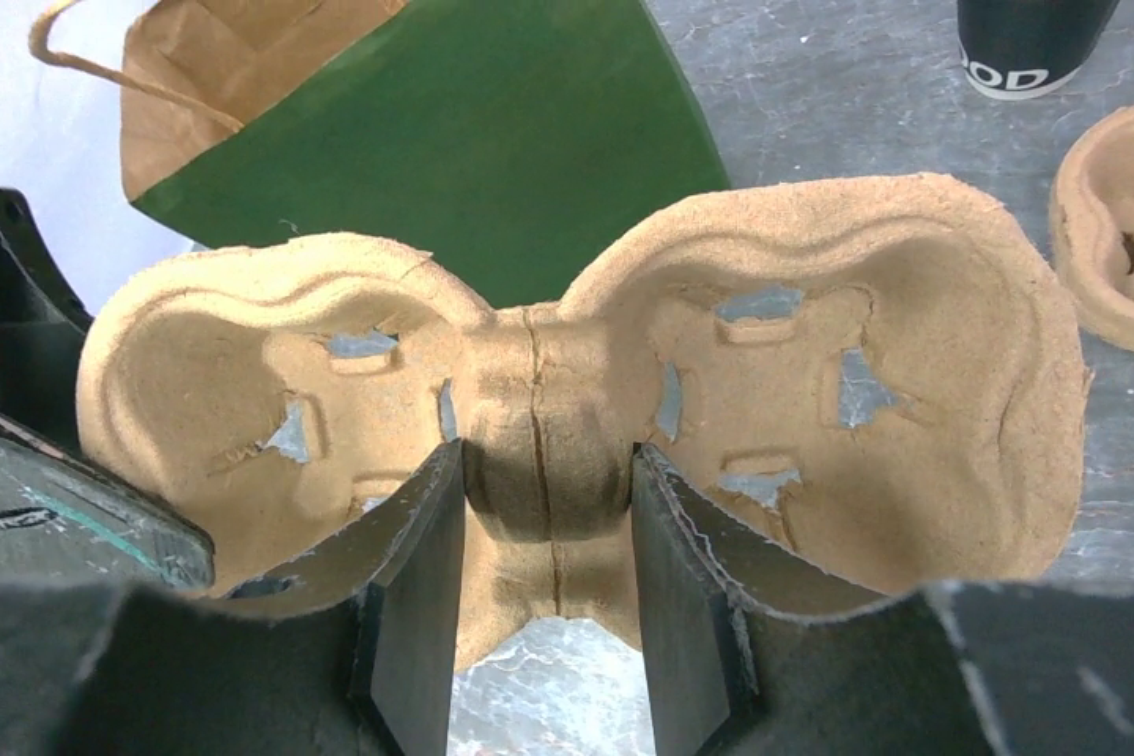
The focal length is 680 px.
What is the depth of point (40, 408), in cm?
20.1
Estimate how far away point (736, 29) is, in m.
0.485
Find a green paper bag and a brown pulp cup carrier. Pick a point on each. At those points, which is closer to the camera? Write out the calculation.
Green paper bag: at (479, 129), depth ≈ 28.3 cm
Brown pulp cup carrier: at (934, 495), depth ≈ 15.3 cm
Comparison: 15.3 < 28.3
Closer to the camera: brown pulp cup carrier
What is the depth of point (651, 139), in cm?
32.7
